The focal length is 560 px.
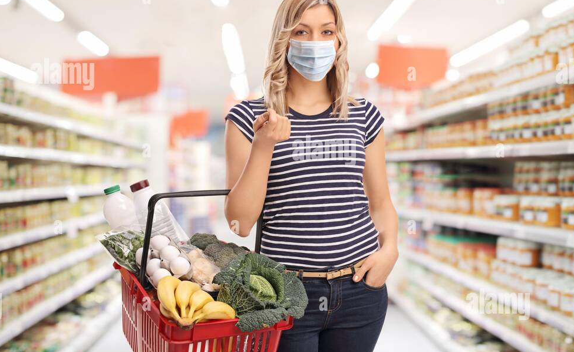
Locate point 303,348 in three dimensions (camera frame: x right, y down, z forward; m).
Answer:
(0.04, 0.39, 1.24)

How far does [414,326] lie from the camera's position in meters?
4.87

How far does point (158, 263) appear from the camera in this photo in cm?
106

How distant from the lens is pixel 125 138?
659 cm

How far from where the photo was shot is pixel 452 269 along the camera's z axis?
399 cm

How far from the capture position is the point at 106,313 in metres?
5.21

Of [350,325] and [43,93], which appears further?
[43,93]

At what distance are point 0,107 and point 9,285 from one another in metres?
1.06

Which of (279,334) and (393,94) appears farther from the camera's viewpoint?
(393,94)

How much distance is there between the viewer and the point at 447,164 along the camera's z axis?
4.49 meters

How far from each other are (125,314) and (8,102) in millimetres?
2839

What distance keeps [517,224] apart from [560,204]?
348mm

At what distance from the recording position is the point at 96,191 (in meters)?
5.51

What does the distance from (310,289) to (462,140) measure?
2.87 metres

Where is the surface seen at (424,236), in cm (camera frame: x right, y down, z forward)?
(122, 53, 486)

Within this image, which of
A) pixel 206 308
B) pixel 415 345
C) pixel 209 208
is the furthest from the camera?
pixel 209 208

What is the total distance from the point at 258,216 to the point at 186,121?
11263 mm

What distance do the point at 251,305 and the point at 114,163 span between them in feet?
18.0

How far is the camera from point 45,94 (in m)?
4.48

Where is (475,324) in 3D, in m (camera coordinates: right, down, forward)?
(1.47, 1.16, 4.25)

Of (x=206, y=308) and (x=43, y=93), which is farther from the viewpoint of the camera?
(x=43, y=93)

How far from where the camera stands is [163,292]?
0.94 metres

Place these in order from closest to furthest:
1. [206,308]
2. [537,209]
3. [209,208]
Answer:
[206,308] < [537,209] < [209,208]
